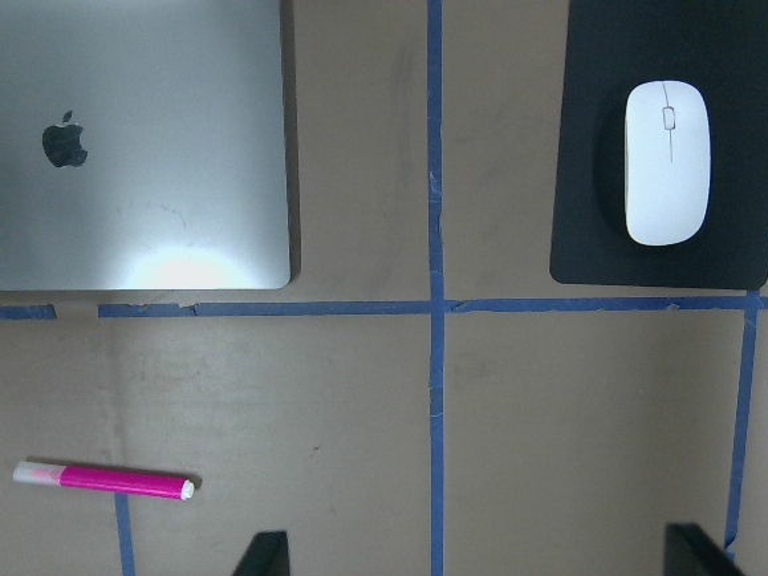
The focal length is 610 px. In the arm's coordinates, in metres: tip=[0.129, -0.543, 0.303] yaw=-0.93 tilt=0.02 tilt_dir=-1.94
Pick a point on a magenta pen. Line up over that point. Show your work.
Magenta pen: at (113, 481)
Spot straight below the gripper: (439, 350)
Offset right in the picture ≈ -0.250 m
Offset up in the picture ≈ -0.096 m
Picture right, in the arm's axes = (cos(yaw), sin(yaw)) = (cos(-0.93), sin(-0.93)) = (0.598, -0.802)
Picture up, in the arm's axes = (-sin(yaw), cos(yaw)) = (0.802, 0.598)
Move = offset right × picture right + offset up × picture up = -0.250 × (0.598, -0.802) + (-0.096) × (0.802, 0.598) = (-0.226, 0.143) m
New position = tip + move = (0.129, -0.543) + (-0.226, 0.143) = (-0.097, -0.400) m
Length of the move = √((-0.226)² + 0.143²) = 0.267 m
Lined up already (within 0.02 m)? 0.267 ≥ 0.02, so no
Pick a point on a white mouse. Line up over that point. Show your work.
White mouse: at (667, 129)
Spot straight below the gripper: (439, 350)
Offset right in the picture ≈ 0.156 m
Offset up in the picture ≈ 0.154 m
Picture right, in the arm's axes = (cos(yaw), sin(yaw)) = (cos(-0.93), sin(-0.93)) = (0.598, -0.802)
Picture up, in the arm's axes = (-sin(yaw), cos(yaw)) = (0.802, 0.598)
Move = offset right × picture right + offset up × picture up = 0.156 × (0.598, -0.802) + 0.154 × (0.802, 0.598) = (0.217, -0.033) m
New position = tip + move = (0.129, -0.543) + (0.217, -0.033) = (0.346, -0.576) m
Length of the move = √(0.217² + (-0.033)²) = 0.219 m
Lined up already (within 0.02 m)? 0.219 ≥ 0.02, so no
